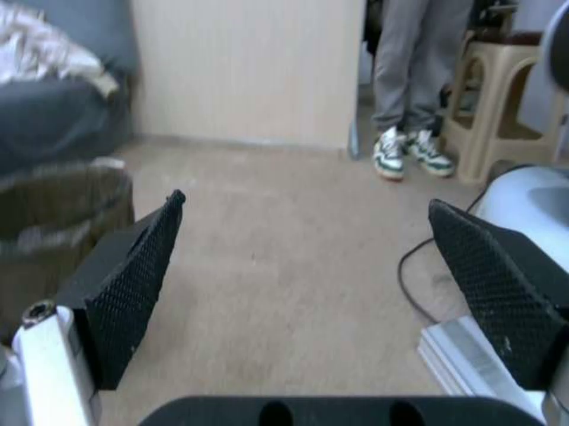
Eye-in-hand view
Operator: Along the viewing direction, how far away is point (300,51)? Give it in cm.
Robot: Close to 134.8 cm.
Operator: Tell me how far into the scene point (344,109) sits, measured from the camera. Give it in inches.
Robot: 55.9 in from the camera.
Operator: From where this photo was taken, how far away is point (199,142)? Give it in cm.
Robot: The camera is 150.9 cm from point (199,142).
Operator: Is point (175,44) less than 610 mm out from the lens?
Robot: no
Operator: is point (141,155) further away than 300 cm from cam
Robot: no
